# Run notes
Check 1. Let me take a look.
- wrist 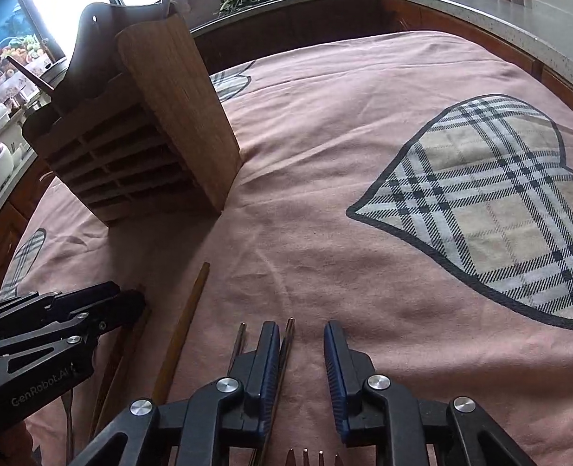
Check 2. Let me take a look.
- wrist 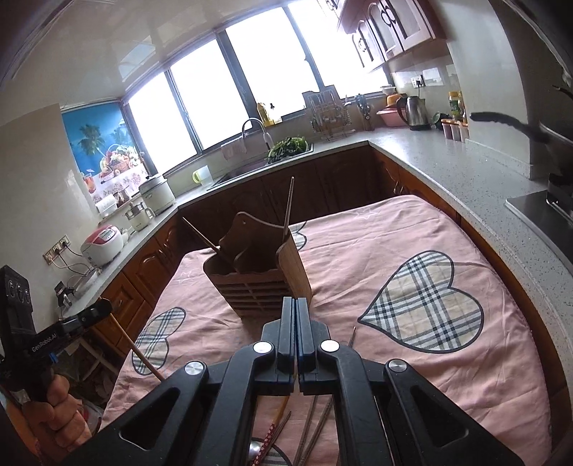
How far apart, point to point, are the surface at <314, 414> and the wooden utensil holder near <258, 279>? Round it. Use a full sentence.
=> distance from the surface at <314, 414> to the wooden utensil holder near <258, 279> is roughly 21 centimeters
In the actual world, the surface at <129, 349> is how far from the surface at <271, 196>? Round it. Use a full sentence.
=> A string stretched from the surface at <129, 349> to the surface at <271, 196> would measure 129 centimeters.
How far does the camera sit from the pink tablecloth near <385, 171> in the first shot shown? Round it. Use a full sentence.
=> From the lens, the pink tablecloth near <385, 171> in the first shot shown is about 17 centimeters away.
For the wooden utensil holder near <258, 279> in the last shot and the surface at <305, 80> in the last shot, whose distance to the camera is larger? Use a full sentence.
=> Between the wooden utensil holder near <258, 279> in the last shot and the surface at <305, 80> in the last shot, the one lying at greater depth is the surface at <305, 80> in the last shot.
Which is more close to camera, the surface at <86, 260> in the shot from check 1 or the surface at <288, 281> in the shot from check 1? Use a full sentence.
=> Checking the surface at <86, 260> in the shot from check 1 against the surface at <288, 281> in the shot from check 1, the one with less depth is the surface at <288, 281> in the shot from check 1.
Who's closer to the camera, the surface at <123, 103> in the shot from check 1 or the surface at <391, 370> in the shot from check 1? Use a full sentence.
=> Checking the surface at <123, 103> in the shot from check 1 against the surface at <391, 370> in the shot from check 1, the one with less depth is the surface at <391, 370> in the shot from check 1.
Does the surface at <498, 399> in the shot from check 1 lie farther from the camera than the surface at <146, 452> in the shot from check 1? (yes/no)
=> Yes.
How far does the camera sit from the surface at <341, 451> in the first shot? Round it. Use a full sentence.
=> The z-distance from the camera to the surface at <341, 451> in the first shot is 9 centimeters.
